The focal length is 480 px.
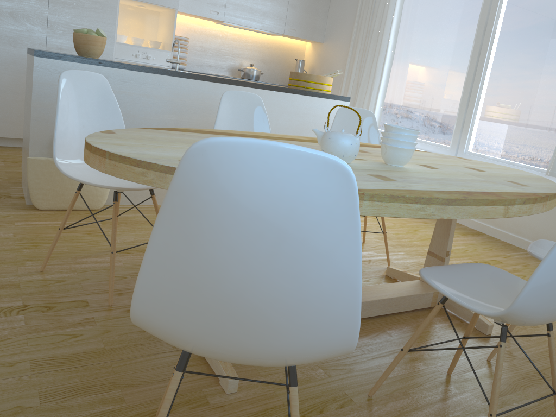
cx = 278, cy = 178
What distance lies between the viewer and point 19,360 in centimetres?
153

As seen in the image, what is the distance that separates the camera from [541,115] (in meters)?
3.81

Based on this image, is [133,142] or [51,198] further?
[51,198]

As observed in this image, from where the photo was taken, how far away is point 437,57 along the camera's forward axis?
15.4 feet

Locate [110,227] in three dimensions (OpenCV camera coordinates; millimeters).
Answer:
(-988, 293, 2835)

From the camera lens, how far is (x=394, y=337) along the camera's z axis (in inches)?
80.9

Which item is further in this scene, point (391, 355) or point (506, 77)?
point (506, 77)

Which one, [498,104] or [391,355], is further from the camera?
[498,104]

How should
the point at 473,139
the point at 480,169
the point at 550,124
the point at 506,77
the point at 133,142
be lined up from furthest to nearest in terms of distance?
1. the point at 473,139
2. the point at 506,77
3. the point at 550,124
4. the point at 480,169
5. the point at 133,142

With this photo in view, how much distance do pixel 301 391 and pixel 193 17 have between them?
4749mm

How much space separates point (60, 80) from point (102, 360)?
119 cm

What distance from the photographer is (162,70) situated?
3221 millimetres

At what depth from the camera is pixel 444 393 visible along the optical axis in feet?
5.63

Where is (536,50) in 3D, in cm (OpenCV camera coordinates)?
(208, -102, 386)

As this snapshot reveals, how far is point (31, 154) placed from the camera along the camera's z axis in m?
2.95

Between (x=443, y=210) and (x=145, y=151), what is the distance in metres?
0.91

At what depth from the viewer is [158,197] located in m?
3.43

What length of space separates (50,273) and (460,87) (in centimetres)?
379

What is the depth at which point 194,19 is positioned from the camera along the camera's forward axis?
18.5 feet

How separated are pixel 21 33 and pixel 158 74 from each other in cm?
195

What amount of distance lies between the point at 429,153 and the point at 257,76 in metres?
3.59

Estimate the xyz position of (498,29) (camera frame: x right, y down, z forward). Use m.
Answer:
(1.90, -1.28, 4.15)

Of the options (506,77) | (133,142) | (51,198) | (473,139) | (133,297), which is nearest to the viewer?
(133,297)
